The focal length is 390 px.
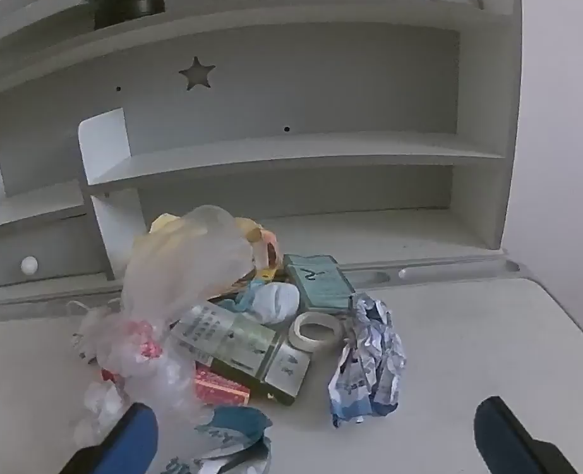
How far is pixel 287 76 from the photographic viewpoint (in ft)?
1.927

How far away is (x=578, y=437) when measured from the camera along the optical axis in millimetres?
226

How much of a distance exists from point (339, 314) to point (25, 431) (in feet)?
1.132

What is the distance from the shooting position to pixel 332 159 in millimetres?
511

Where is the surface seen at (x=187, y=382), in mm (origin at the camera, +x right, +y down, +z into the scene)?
(-84, 112, 281)

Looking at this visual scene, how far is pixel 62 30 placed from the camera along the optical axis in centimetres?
50.5

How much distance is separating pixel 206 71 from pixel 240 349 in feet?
1.498

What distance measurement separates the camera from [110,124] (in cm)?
53.3

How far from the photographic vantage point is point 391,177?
67.2cm

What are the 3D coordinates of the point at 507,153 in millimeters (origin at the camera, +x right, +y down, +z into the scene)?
(316, -135, 503)

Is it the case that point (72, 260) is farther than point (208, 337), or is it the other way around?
point (72, 260)

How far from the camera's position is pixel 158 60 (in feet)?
1.831

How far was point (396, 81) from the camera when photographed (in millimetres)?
598

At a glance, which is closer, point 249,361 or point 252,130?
point 249,361

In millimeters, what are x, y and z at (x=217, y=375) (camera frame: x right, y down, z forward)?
(-64, 114, 306)

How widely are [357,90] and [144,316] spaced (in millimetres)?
488

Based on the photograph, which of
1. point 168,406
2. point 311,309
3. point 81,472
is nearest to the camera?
point 81,472

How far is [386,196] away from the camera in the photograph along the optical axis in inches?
26.99

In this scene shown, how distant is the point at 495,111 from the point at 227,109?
420 millimetres

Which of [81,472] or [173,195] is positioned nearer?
[81,472]

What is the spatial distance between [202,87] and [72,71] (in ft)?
0.793

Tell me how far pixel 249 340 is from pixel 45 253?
0.415 metres

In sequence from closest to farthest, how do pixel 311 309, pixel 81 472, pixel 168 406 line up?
pixel 81 472 → pixel 168 406 → pixel 311 309
